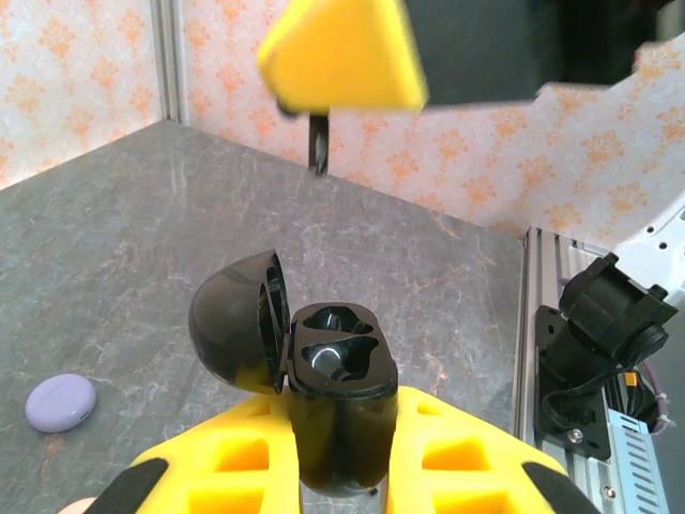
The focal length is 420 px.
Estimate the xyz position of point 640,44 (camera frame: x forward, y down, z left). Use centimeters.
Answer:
(11.0, -5.6, -8.0)

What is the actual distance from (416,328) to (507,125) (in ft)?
1.23

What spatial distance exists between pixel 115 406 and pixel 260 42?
0.62 m

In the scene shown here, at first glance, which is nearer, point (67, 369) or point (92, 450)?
point (92, 450)

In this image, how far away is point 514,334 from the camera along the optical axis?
0.52 metres

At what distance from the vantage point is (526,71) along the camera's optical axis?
0.350 feet

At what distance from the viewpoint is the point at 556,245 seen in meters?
0.69

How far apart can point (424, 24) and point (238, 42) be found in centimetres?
74.9

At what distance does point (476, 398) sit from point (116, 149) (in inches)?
26.33

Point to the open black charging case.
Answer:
(337, 371)

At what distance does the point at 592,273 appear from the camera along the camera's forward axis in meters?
0.39

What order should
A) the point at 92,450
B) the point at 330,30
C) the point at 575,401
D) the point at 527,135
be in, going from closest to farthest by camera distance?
the point at 330,30 < the point at 92,450 < the point at 575,401 < the point at 527,135

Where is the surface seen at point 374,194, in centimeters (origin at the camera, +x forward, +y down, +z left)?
(72.2, -10.9, -6.3)

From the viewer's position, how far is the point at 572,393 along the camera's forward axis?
0.44 m

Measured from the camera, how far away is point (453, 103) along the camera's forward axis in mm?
104

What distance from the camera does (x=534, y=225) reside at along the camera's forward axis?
721 millimetres

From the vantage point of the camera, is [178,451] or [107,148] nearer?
[178,451]

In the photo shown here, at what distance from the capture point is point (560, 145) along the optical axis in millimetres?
639
